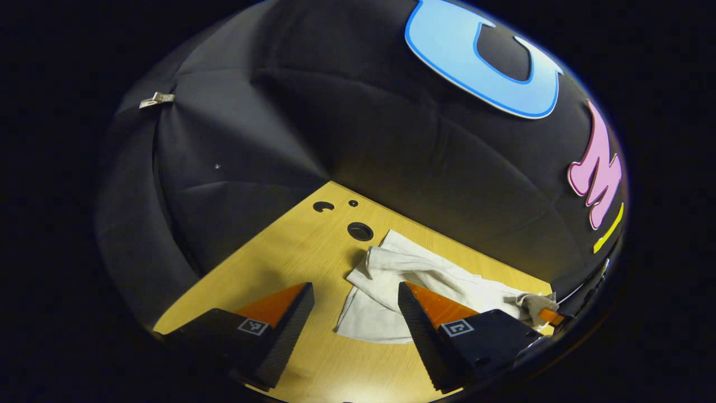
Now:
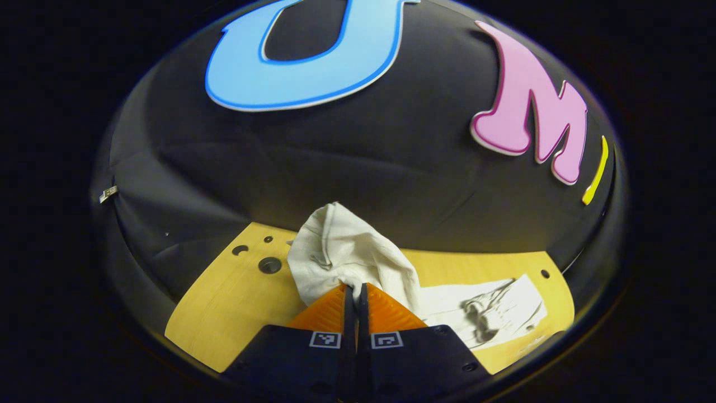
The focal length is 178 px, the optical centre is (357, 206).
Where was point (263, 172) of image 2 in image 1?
[414, 136]
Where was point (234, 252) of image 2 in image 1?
[315, 207]
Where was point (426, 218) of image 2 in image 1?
[512, 221]
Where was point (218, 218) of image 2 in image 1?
[299, 165]
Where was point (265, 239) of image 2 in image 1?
[350, 202]
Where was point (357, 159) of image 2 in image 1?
[504, 161]
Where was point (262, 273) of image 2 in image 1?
[352, 238]
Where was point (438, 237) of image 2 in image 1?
[505, 241]
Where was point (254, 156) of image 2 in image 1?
[418, 118]
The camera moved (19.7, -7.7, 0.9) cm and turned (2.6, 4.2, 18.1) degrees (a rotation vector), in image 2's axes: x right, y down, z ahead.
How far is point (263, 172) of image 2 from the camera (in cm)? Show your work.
Match in image 1: (414, 136)
Lens distortion: too large to triangulate
Estimated depth ≈ 27.6 cm
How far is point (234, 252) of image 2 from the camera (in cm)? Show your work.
Match in image 1: (315, 207)
Lens distortion: too large to triangulate
Estimated depth ≈ 35.4 cm
